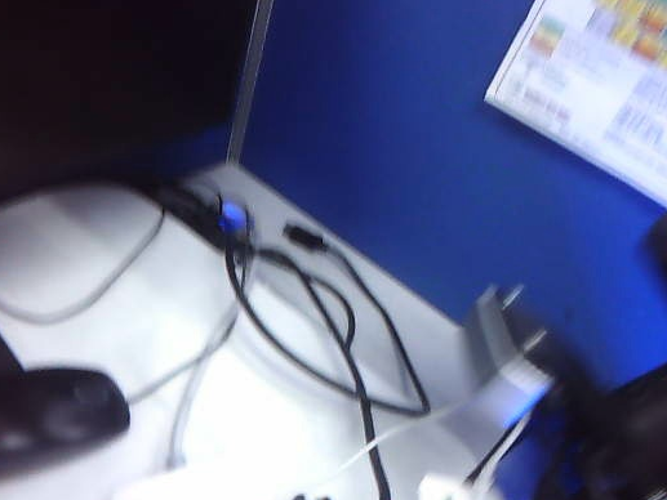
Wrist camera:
<question>what is distance between the surface at (603, 181) and the surface at (21, 30)
Tell me briefly.</question>
<answer>Around 43.0 cm.</answer>
<question>what is distance of the surface at (21, 30) to the camera
Answer in a sentence.</question>
<answer>It's roughly 28.7 cm from the lens.</answer>
<question>Tell me which of the surface at (603, 181) and the surface at (58, 441) sits nearer to the lens. Tell me briefly.</question>
<answer>the surface at (58, 441)</answer>
